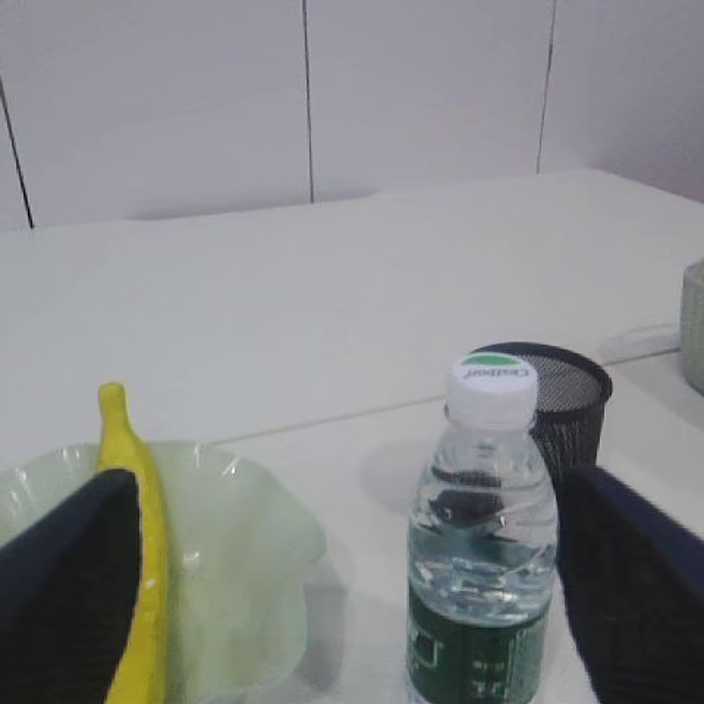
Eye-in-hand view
For someone opposite the camera, to bring the banana near (154, 568) closer to the bottle near (489, 544), should I say move it to your right or left? Left.
If the bottle near (489, 544) were nudged away from the picture's centre line, which way would it travel, right or left? Right.
Which edge of the banana near (154, 568), right or left as the camera sees it, should a person grab to hold it at the end nearest the gripper? Right.
